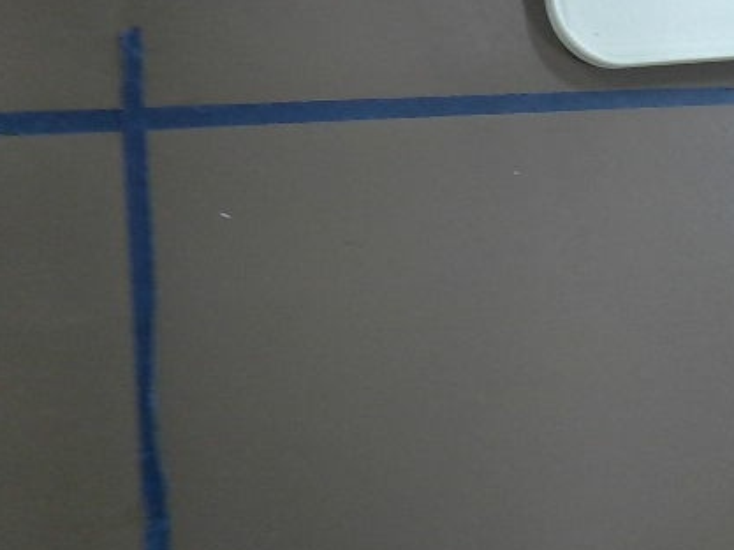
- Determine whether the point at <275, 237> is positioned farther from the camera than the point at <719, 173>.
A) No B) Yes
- A)
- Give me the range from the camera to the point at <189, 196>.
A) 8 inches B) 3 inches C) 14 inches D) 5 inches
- C)
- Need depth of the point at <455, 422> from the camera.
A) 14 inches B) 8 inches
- A)
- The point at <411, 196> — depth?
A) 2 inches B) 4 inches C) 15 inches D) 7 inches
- C)
